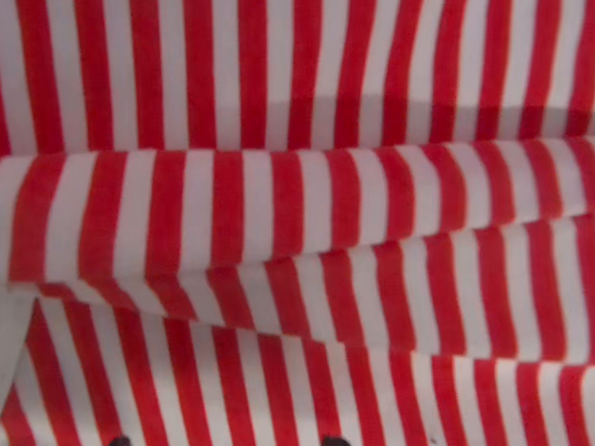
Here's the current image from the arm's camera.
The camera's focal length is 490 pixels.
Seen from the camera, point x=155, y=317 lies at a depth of 10.8 centimetres.
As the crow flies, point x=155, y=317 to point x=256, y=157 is 4.2 centimetres.
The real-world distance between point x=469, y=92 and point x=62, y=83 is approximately 8.4 centimetres.
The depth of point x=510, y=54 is 10.6 centimetres.
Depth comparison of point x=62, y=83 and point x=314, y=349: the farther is point x=314, y=349.
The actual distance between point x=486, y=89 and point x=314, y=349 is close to 6.6 centimetres.
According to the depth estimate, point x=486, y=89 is 10.7 centimetres from the camera.
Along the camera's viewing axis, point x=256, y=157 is 9.7 centimetres out.
